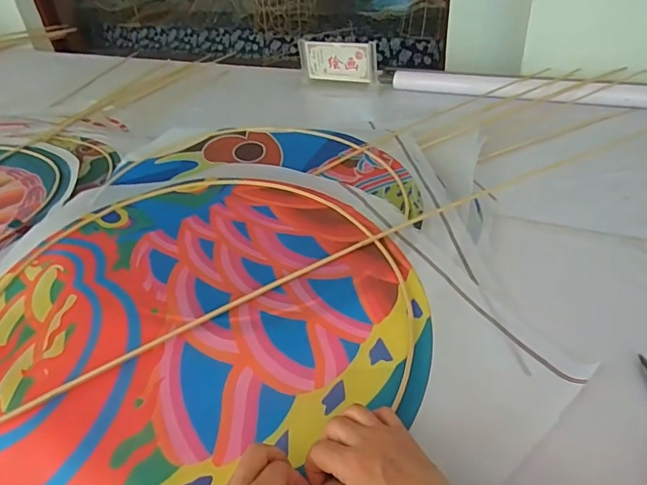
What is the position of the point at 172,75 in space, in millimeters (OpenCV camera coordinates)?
(-497, -547, 1531)

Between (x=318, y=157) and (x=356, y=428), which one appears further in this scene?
(x=318, y=157)

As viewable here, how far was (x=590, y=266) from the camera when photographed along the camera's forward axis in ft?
2.186

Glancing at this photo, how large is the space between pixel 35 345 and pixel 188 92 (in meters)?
1.134

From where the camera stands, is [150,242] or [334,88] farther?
[334,88]

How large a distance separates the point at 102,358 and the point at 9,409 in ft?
0.300

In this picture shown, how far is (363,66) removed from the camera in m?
1.236

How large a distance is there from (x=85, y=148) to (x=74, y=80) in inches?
37.94

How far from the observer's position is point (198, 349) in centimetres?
50.5

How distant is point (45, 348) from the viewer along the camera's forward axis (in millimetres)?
512

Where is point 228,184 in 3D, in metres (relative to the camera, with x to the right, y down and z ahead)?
(-0.152, -0.093, 0.742)

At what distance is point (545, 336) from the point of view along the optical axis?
51.0 centimetres

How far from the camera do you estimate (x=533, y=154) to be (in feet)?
2.952

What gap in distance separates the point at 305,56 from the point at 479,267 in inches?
35.90

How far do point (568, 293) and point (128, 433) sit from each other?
0.588 meters

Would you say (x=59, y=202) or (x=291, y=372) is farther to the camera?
(x=59, y=202)

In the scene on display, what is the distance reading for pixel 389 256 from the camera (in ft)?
1.986

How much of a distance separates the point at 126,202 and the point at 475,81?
2.929 feet

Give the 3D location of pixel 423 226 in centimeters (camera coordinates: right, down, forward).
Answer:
(14.2, -2.2, 66.0)

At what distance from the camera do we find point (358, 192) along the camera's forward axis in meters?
0.714

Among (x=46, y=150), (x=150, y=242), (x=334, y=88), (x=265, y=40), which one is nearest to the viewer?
(x=150, y=242)

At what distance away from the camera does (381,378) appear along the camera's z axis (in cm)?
47.8

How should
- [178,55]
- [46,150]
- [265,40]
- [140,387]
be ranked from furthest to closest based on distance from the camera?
[178,55] → [265,40] → [46,150] → [140,387]
